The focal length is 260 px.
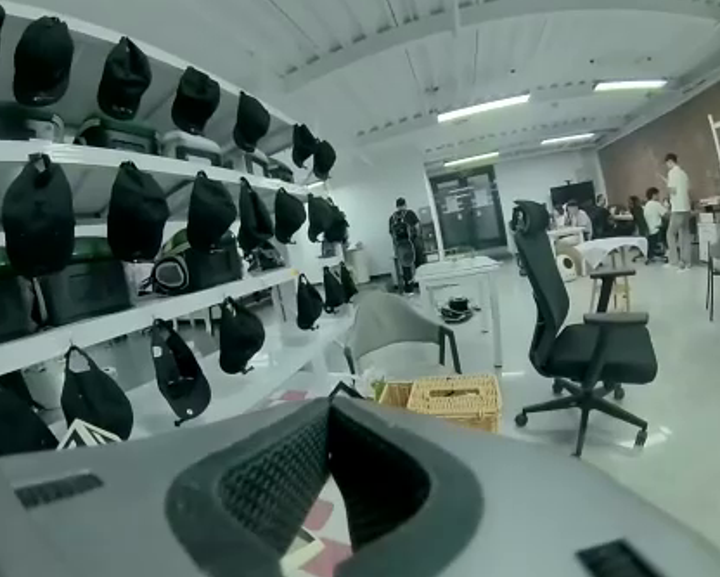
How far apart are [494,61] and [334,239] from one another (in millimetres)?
2855

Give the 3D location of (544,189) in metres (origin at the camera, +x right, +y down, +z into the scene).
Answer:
(3.400, -1.731, 4.113)

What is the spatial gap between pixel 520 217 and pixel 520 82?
3.098 m

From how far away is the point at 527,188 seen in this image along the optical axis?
417.9cm

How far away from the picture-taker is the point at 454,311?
9.844 feet

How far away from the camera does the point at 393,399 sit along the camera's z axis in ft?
1.904

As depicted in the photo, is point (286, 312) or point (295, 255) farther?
point (286, 312)

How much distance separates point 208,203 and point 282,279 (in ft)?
1.613

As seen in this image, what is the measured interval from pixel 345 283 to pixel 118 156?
1265mm

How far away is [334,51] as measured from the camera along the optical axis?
5.954 feet

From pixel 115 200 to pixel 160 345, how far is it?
36.4cm

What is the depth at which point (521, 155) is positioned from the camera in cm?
406.4

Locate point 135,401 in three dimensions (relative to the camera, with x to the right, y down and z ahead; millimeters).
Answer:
(-869, 466, 776)

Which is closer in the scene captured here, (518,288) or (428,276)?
(428,276)

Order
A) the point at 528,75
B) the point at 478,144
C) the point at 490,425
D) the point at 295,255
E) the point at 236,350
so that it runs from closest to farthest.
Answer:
the point at 490,425 → the point at 236,350 → the point at 295,255 → the point at 528,75 → the point at 478,144

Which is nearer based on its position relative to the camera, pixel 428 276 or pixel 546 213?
pixel 546 213

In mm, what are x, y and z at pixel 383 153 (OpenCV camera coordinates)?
(445, -2354, 4235)

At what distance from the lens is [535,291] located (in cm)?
101.3

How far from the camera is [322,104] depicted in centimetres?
270.2

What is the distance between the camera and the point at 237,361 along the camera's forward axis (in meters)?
0.752

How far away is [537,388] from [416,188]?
12.281ft

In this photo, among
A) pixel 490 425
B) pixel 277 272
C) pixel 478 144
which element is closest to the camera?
pixel 490 425

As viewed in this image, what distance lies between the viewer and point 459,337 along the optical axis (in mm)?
2512
